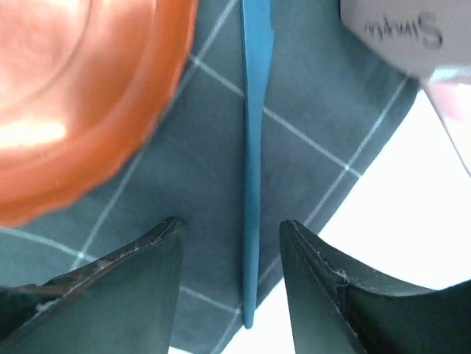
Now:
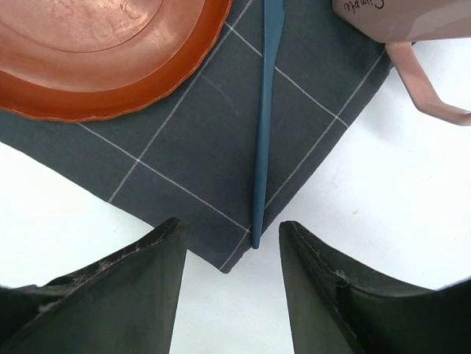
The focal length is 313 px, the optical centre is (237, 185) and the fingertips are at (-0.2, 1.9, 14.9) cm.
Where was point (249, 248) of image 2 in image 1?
[240, 327]
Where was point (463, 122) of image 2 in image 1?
out of view
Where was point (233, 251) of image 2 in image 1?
[222, 338]
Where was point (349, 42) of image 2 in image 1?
[363, 64]
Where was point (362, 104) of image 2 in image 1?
[379, 146]
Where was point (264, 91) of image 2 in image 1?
[249, 142]
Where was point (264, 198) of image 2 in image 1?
[256, 270]
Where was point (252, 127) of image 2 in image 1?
[236, 189]
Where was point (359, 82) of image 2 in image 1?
[376, 118]
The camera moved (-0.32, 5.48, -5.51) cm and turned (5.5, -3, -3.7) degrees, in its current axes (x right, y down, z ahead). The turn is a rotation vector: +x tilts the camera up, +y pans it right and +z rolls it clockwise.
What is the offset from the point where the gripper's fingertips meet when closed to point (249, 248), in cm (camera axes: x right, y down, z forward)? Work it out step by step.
Match in image 1: (240, 327)
Lens distortion: small
With the camera's turn undone = (240, 327) rotated by (-5.5, 3, 3.7) degrees = (246, 366)
Parallax in y = 366 - 248 = 118 px
Pixels from centre = 366 - 185 = 181 px
Depth = (focal length * move down - pixels from centre * move ahead) / parallax = (313 * 5.48 - 181 * (-5.51)) / 118 = (1715.24 - (-997.31)) / 118 = 2712.55 / 118 = 23.0 cm
Right of the camera = (x - centre x) * depth / focal length = (249 - 237) * 23.0 / 313 = 0.9 cm
Down from the camera = (y - centre y) * depth / focal length = (248 - 185) * 23.0 / 313 = 4.6 cm
Offset = (right, down, depth) - fingertips = (0.9, 4.6, 23.0) - (-0.2, 1.9, 14.9) = (1.1, 2.7, 8.1) cm
Between the fingers? no
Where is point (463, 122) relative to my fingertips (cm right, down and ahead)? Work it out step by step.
Match in image 1: out of view, so can't triangulate
Depth: about 14.3 cm
Right of the camera: about 10.5 cm
Down from the camera: about -2.9 cm
Offset = (right, down, depth) - fingertips = (10.5, -2.9, 14.3) - (-0.2, 1.9, 14.9) = (10.7, -4.8, -0.6) cm
Between the fingers? no
